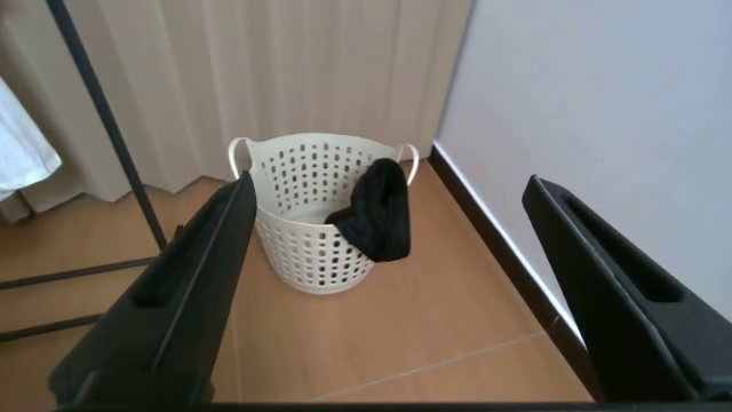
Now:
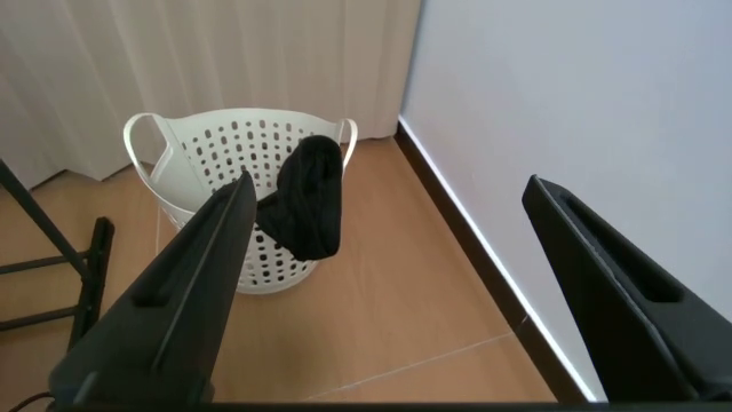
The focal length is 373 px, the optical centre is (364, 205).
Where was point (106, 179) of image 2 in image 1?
[179, 191]
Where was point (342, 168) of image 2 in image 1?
[407, 186]
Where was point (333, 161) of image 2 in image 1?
[397, 180]
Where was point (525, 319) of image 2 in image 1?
[557, 319]
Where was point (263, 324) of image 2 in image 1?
[327, 319]
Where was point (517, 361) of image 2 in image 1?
[549, 355]
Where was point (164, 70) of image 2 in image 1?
[240, 100]
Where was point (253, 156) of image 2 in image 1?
[314, 174]
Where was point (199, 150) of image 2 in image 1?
[273, 168]
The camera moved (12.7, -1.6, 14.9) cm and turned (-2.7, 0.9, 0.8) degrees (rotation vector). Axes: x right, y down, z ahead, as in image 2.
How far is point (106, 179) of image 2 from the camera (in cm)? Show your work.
Same point in image 1: (179, 191)
Lens distortion: small
With the camera's turn undone = (179, 191) rotated by (2.7, -0.9, -0.8) degrees = (171, 176)
Parallax in x = 171 − 106 = 65 px
Pixels from centre = 171 − 364 = -193 px
Depth = (focal length × move right − pixels from centre × move ahead) / parallax = (373 × 12.7 − (-193) × 14.9) / 65 = (4737.1 − (-2875.7)) / 65 = 7612.8 / 65 = 117.1 cm
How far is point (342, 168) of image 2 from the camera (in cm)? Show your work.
Same point in image 1: (407, 186)
Lens distortion: small
With the camera's turn undone = (407, 186) rotated by (2.7, -0.9, -0.8) degrees = (401, 168)
Parallax in x = 401 − 342 = 59 px
Pixels from centre = 401 − 364 = 37 px
Depth = (focal length × move right − pixels from centre × move ahead) / parallax = (373 × 12.7 − 37 × 14.9) / 59 = (4737.1 − 551.3) / 59 = 4185.8 / 59 = 70.9 cm
